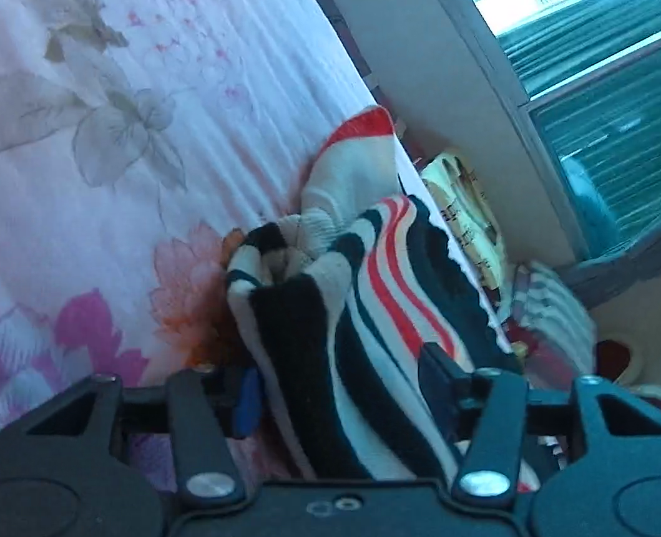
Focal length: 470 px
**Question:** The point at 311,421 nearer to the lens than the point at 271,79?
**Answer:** yes

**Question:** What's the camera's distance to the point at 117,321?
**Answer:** 112 millimeters

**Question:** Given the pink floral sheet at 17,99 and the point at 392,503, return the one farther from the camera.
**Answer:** the pink floral sheet at 17,99

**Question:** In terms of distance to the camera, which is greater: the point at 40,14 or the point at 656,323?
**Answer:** the point at 656,323

